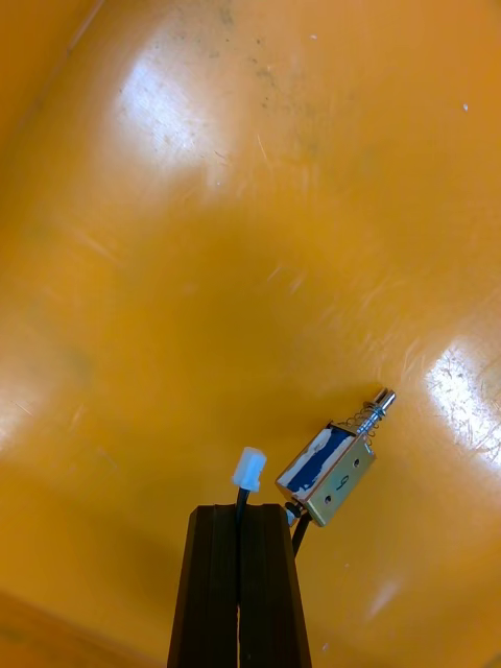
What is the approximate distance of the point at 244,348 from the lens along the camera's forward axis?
140 mm

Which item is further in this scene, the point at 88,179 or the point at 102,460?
the point at 102,460

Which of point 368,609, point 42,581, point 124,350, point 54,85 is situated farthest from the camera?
point 368,609

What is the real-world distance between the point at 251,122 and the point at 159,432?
4.16 inches

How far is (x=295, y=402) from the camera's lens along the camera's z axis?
148 millimetres

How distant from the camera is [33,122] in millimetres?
113

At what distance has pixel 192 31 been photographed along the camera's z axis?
0.11 metres

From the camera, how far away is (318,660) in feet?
0.62

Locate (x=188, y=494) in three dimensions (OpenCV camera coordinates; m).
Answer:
(-0.020, 0.064, 0.154)

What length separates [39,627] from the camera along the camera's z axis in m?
0.16

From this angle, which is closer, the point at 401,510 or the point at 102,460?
the point at 102,460

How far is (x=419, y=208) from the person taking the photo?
133mm

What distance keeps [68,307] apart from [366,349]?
101 millimetres

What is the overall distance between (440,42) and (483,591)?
0.739 feet

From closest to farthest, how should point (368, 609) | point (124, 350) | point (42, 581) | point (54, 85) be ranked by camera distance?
1. point (54, 85)
2. point (124, 350)
3. point (42, 581)
4. point (368, 609)

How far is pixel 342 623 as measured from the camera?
18.5cm

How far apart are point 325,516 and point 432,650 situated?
13.5cm

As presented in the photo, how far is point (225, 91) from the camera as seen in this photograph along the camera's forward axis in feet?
0.38

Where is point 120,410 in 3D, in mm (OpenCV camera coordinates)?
(-41, 30, 141)

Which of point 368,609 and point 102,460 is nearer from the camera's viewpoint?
point 102,460

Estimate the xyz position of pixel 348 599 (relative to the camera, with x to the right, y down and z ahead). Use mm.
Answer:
(48, 123, 181)

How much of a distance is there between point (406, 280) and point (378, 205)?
2.8cm

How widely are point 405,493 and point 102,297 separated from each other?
140 millimetres
